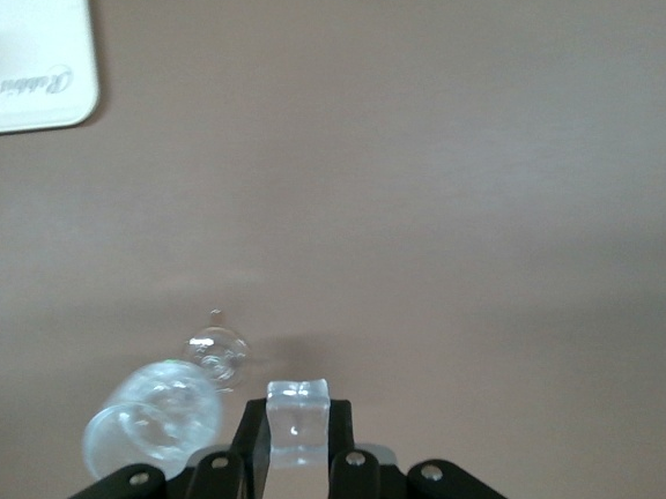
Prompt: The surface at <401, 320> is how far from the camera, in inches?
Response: 18.1 inches

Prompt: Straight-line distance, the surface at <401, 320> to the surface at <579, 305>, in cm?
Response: 18.3 centimetres

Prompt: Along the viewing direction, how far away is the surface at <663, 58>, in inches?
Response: 17.5 inches

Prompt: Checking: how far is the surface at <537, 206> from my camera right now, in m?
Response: 0.452 metres

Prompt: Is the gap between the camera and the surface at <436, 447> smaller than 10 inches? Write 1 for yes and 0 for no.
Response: 0

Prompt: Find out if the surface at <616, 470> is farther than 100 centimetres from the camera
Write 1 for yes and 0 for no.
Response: 0

